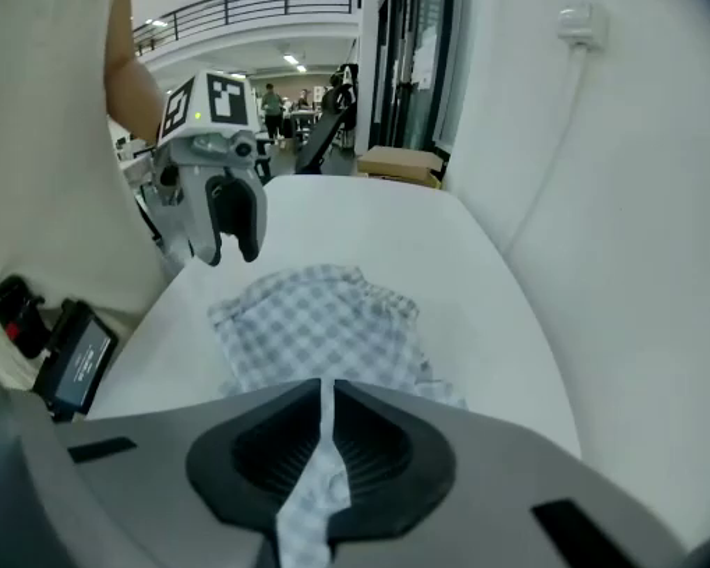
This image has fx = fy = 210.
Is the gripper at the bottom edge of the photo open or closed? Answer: Closed on the fabric
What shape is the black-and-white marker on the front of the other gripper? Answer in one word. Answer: Square
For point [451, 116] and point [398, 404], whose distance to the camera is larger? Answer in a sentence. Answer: Given point [451, 116] and point [398, 404], the farther one from the lens is point [451, 116].
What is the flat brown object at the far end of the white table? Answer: It is a cardboard box.
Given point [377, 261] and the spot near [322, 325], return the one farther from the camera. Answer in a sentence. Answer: Of point [377, 261] and the spot near [322, 325], the one farther from the camera is point [377, 261].
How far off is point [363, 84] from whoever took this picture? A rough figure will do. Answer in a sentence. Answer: In camera coordinates, point [363, 84] has a depth of 2601 millimeters.
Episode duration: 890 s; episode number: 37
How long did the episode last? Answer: The episode lasted 890 s.
